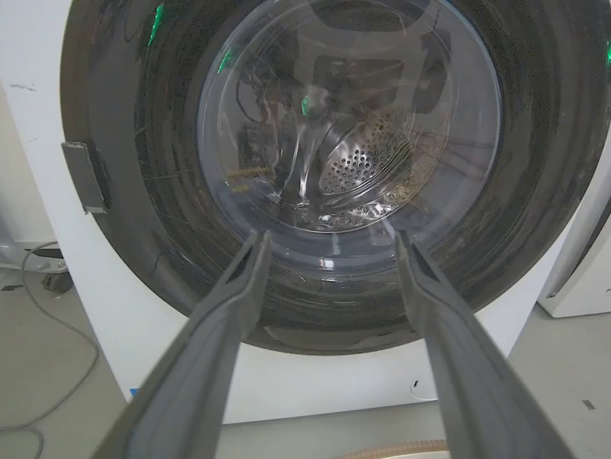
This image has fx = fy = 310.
Of the point at (602, 412) and the point at (154, 134), the camera is closer to the point at (154, 134).
Seen from the camera, the point at (314, 430) lies further off than the point at (386, 312) by about 6.4 inches.
The distance separating the point at (165, 240) and the point at (152, 327) is roughly 6.0 inches.
The depth of the point at (152, 327) is 15.9 inches.
